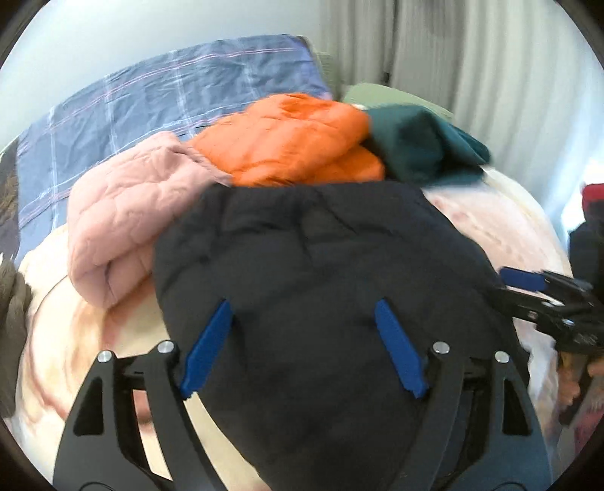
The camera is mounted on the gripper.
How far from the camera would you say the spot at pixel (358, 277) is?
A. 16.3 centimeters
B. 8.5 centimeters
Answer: A.
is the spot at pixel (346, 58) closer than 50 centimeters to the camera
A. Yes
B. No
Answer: B.
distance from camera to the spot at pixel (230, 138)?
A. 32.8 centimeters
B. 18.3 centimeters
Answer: A.
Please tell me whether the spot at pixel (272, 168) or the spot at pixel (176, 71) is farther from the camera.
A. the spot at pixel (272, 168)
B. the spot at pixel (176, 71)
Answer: B.
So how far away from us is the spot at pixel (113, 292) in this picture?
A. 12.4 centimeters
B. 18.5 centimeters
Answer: B.
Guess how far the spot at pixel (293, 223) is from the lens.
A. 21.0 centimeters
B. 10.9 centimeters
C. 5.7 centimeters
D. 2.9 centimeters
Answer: A.
